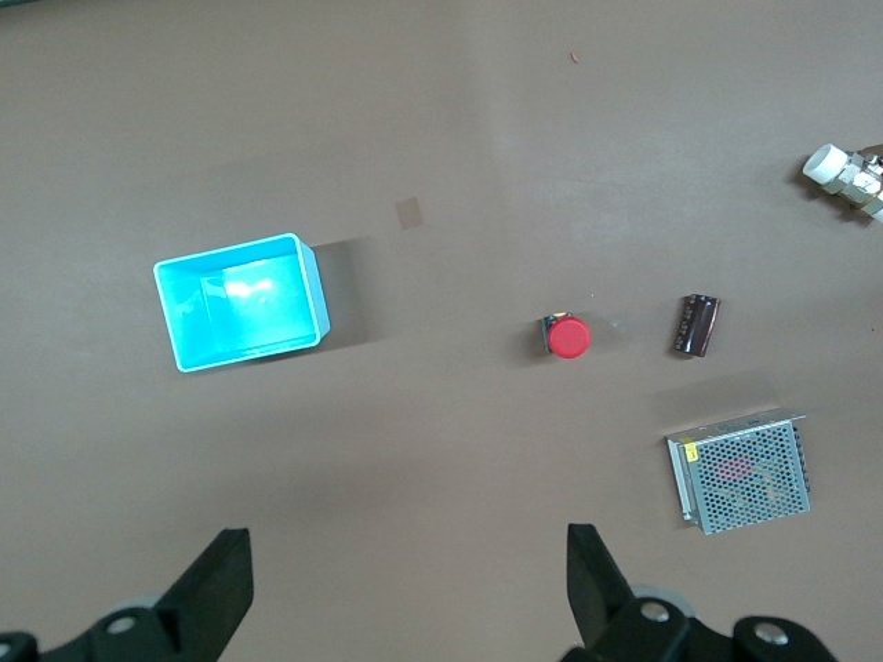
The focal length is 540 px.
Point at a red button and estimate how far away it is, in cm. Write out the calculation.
Location: (569, 334)
Edges: (548, 337), (589, 337)
Size in the image = 589 − 548 = 41 px
True size ≈ 3.8 cm
Depth = focal length × true size ÷ size in the image = 540 × 3.8 ÷ 41 = 50.0 cm
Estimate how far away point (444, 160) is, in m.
0.557
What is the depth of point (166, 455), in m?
0.595
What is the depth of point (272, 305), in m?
0.574
